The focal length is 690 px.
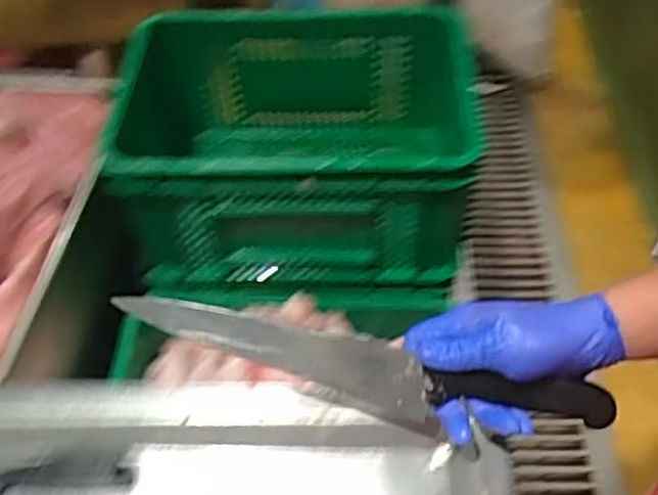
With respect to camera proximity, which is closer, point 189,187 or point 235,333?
point 235,333

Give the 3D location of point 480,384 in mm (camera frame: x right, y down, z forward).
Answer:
(107, 97, 490)

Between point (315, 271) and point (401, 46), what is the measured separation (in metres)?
0.40

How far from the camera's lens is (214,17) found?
1098 mm

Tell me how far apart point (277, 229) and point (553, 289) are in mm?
1175

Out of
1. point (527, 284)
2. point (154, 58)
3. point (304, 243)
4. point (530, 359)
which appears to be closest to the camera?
point (530, 359)

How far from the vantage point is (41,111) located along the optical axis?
3.559 ft

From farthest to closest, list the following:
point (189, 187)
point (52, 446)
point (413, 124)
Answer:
point (413, 124) > point (189, 187) > point (52, 446)

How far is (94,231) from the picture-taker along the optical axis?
994mm

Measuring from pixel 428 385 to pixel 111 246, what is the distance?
667 mm

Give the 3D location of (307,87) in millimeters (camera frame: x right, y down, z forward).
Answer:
(-40, -294, 1272)

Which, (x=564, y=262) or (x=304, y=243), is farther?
(x=564, y=262)

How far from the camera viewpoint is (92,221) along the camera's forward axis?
97.5 cm

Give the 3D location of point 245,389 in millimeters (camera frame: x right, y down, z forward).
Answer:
(-70, 119, 581)

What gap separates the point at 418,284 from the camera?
111.2 centimetres

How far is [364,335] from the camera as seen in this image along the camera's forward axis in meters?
1.12

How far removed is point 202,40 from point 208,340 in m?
0.74

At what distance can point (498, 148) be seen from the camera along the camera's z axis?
1972 millimetres

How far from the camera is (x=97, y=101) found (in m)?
1.11

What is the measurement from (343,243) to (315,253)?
0.178ft

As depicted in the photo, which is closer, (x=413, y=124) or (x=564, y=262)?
(x=413, y=124)

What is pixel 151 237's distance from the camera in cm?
102.0

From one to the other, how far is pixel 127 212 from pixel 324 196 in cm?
27.8
